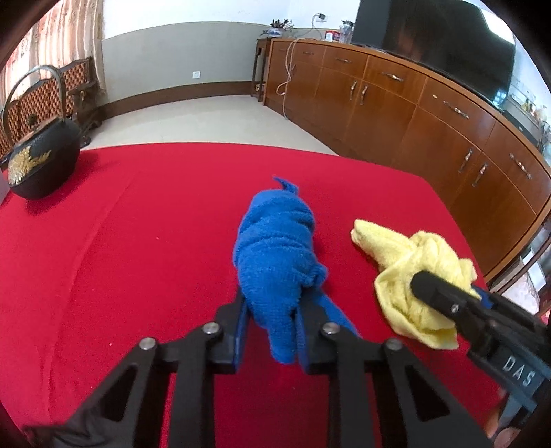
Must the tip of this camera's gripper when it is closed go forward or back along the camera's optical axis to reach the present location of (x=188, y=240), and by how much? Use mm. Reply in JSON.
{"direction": "forward", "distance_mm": 28}

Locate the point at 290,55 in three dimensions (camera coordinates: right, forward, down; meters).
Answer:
(0.174, 1.268, -1.490)

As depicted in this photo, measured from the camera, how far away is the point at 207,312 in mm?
124

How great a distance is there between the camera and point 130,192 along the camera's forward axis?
189 millimetres

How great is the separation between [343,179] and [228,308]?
0.21 meters

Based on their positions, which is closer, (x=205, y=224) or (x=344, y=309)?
(x=344, y=309)

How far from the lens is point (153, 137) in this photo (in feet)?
4.20

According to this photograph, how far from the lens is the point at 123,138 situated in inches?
49.79

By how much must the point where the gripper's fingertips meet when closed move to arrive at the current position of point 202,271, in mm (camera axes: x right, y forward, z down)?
(-47, 12, -9)

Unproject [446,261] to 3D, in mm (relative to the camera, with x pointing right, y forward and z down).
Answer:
(113, 97, 17)

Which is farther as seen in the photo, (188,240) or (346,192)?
(346,192)

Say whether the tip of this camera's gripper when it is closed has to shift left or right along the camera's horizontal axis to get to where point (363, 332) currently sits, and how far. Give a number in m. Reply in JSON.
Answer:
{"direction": "right", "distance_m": 0.065}

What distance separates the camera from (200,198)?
19.1 cm

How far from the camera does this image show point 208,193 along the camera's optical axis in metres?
0.20

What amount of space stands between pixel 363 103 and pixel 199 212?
1.23 metres

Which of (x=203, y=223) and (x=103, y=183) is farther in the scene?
(x=103, y=183)

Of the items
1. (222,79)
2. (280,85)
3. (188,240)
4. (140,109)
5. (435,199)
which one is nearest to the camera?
(188,240)

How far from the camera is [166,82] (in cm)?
165.4

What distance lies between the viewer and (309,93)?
1.30 metres

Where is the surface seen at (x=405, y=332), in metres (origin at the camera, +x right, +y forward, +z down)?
(0.095, 0.112, 0.067)

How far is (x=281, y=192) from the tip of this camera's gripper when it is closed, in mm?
67

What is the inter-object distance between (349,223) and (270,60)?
212.0cm

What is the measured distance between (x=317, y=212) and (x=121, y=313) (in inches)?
7.37

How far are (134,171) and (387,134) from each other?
3.786 ft

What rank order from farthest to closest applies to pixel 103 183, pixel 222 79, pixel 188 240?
pixel 222 79, pixel 103 183, pixel 188 240

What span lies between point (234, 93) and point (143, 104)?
1101mm

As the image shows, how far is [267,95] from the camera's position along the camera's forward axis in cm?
178.1
